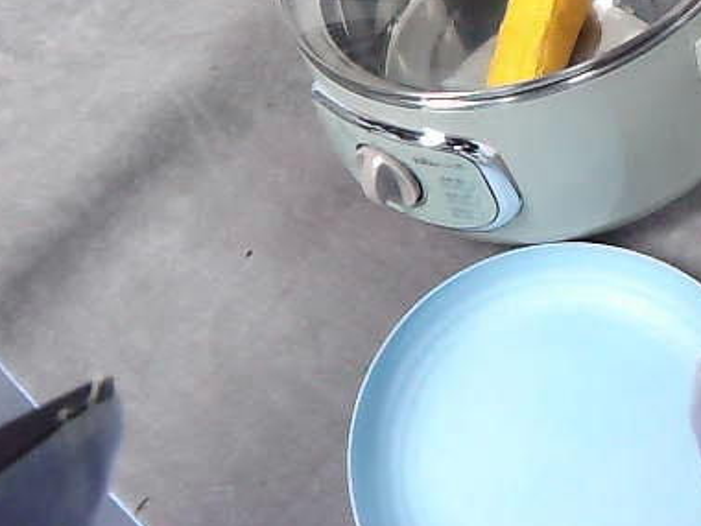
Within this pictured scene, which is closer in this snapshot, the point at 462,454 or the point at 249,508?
the point at 462,454

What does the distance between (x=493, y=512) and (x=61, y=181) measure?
1.356ft

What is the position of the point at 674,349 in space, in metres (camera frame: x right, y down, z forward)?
(0.153, 0.041, 0.385)

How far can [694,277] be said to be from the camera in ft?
1.333

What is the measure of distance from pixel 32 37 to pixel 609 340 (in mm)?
583

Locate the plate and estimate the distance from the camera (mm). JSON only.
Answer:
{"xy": [565, 454], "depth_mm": 383}

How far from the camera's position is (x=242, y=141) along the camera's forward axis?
584 mm

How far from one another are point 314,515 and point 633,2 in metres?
0.335

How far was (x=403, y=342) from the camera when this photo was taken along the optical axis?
43.1cm

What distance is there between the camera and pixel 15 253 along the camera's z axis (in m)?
0.613

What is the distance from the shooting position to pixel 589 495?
370 mm

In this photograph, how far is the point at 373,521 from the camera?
1.287ft

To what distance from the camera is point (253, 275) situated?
520mm

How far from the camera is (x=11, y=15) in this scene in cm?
77.9

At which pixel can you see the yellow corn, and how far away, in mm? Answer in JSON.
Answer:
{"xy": [537, 11], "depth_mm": 416}

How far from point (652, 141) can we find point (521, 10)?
0.107 m

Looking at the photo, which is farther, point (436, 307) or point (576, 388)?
point (436, 307)

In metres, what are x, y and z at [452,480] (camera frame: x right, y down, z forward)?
(0.049, 0.104, 0.399)

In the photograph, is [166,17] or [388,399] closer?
[388,399]
